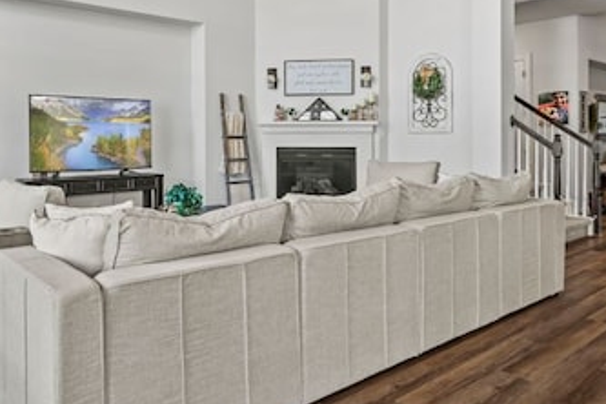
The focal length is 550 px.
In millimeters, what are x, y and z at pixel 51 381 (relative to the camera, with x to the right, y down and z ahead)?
(-742, 524, 1594)

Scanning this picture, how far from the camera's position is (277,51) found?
7113 mm

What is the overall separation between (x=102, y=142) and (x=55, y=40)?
3.98 feet

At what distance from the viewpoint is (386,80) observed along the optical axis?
6989 mm

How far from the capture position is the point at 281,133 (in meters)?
7.15

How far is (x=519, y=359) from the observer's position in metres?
3.07

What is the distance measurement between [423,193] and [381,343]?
862mm

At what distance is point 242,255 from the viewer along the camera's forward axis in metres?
2.12

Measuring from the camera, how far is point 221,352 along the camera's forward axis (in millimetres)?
2016

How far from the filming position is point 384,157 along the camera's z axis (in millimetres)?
7104

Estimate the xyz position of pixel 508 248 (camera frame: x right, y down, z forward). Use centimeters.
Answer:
(121, 26, 362)

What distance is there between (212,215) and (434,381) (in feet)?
4.38

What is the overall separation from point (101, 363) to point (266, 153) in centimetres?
569

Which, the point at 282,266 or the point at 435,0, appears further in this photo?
the point at 435,0

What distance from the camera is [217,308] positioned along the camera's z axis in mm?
1988

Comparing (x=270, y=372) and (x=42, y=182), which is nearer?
(x=270, y=372)

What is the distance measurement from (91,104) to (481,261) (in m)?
4.18

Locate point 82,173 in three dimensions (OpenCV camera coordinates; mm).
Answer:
(-2351, -299, 5602)

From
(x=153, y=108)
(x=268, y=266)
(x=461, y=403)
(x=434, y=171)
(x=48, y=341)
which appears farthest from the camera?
(x=153, y=108)

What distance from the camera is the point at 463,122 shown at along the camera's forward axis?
6567 mm

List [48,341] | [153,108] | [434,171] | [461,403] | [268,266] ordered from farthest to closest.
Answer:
[153,108]
[434,171]
[461,403]
[268,266]
[48,341]

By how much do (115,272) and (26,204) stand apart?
1056 millimetres

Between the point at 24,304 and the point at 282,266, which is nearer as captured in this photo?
the point at 24,304
